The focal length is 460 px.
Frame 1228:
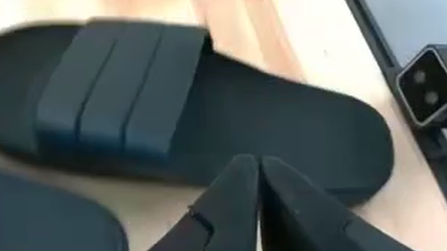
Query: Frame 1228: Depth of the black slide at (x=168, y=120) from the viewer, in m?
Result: Around 0.243 m.
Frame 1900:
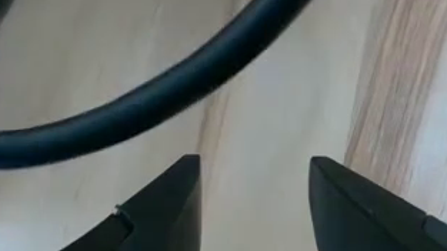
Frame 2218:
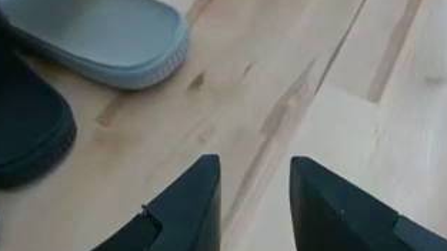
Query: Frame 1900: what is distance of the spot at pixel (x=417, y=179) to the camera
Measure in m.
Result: That's 0.160 m.
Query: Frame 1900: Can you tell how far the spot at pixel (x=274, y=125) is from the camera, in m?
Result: 0.177 m or so.
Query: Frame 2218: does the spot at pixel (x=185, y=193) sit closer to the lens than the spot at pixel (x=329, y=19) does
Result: Yes
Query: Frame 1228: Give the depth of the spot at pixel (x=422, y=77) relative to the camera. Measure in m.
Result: Maybe 0.349 m.
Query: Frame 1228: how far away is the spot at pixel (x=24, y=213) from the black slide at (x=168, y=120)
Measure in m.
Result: About 0.084 m.
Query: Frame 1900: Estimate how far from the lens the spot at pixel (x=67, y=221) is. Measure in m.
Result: It's 0.191 m away.
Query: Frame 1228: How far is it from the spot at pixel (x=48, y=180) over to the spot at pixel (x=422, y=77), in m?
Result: Roughly 0.272 m.
